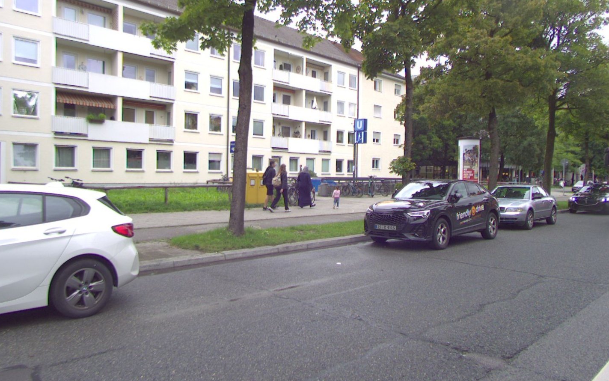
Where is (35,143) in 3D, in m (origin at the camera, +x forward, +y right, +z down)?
(24.11, -15.92, -2.69)

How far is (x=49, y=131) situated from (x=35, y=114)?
1153 mm

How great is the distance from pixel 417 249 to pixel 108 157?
24.0 metres

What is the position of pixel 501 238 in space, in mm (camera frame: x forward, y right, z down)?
(11384, 5081, 1187)

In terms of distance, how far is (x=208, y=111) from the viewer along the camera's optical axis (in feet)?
107

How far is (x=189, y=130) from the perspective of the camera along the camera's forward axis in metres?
31.5

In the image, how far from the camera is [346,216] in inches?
584

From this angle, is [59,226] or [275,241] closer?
[59,226]

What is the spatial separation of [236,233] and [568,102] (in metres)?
23.9

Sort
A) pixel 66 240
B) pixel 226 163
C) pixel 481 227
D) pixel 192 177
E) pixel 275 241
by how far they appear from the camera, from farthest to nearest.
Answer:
pixel 226 163 > pixel 192 177 > pixel 481 227 > pixel 275 241 > pixel 66 240

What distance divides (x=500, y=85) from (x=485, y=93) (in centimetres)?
186

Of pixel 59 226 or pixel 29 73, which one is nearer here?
pixel 59 226

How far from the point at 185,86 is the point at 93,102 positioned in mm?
6906

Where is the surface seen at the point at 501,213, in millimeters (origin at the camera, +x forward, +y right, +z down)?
(13396, 5984, 661)

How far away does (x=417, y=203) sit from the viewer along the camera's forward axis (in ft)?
31.9

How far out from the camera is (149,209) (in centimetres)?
1344

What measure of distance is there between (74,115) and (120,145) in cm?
336

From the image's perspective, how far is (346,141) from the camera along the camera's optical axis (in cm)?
4472

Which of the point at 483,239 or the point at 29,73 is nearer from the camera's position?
the point at 483,239

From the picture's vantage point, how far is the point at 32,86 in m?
23.8

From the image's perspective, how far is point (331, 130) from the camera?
141 feet

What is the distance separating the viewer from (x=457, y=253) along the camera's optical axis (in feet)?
29.8

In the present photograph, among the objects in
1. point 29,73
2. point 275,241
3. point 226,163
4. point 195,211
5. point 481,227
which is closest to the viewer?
point 275,241
